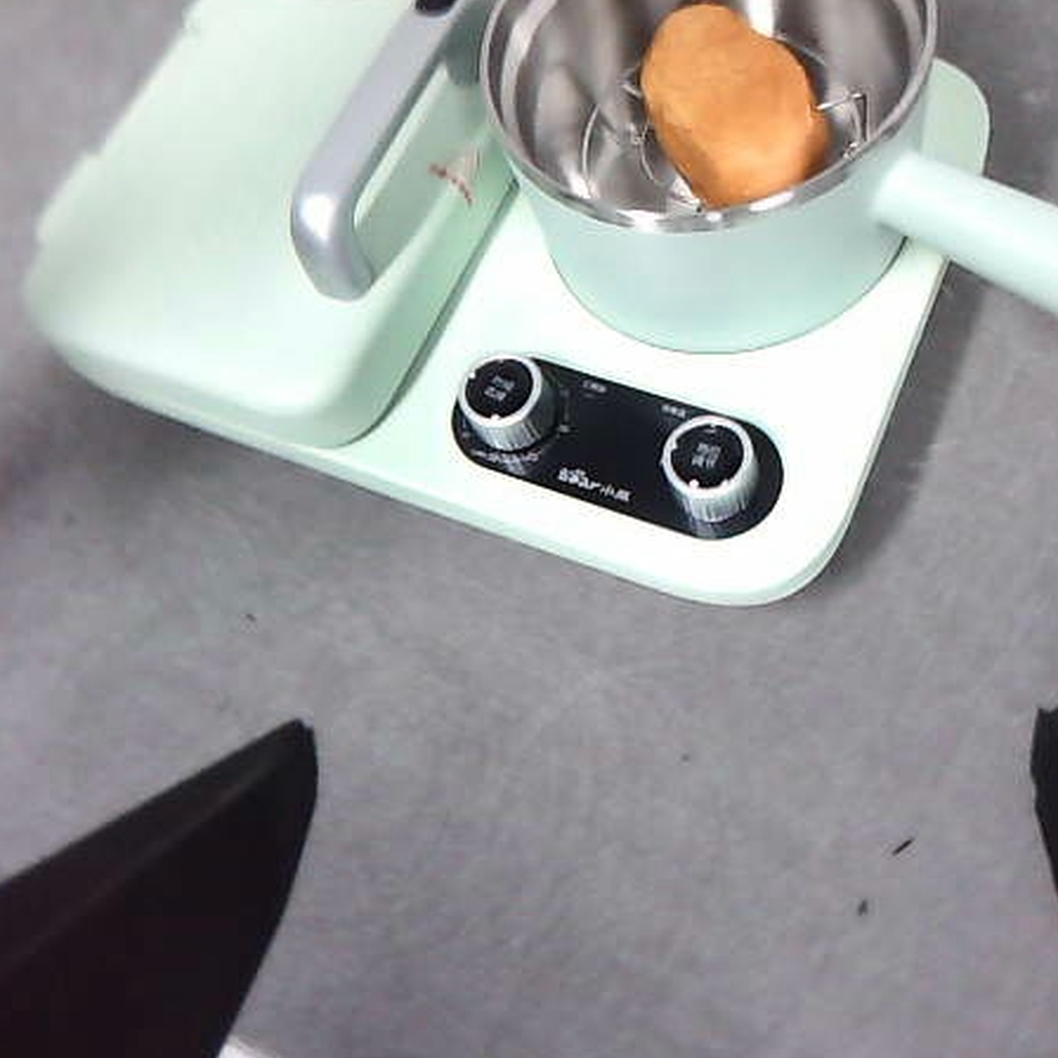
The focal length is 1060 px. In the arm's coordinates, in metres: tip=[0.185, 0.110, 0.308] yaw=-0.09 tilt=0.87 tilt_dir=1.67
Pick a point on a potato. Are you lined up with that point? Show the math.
Potato: pixel (733, 100)
Spot straight below the gripper: (845, 960)
Gap right in the image ≈ -0.012 m
Gap up in the image ≈ 0.257 m
Image right, in the arm's axes = (cos(yaw), sin(yaw)) = (cos(-0.09), sin(-0.09)) = (0.996, -0.090)
Image up, in the arm's axes = (-sin(yaw), cos(yaw)) = (0.090, 0.996)
Move = gap right * image right + gap up * image up = -0.012 * (0.996, -0.090) + 0.257 * (0.090, 0.996) = (0.011, 0.257) m
Goal = tip + move = (0.185, 0.110) + (0.011, 0.257) = (0.196, 0.367) m
Length of the move = sqrt(0.011^2 + 0.257^2) = 0.257 m
Lined up (within 0.02 m)? 0.257 >= 0.02, so no
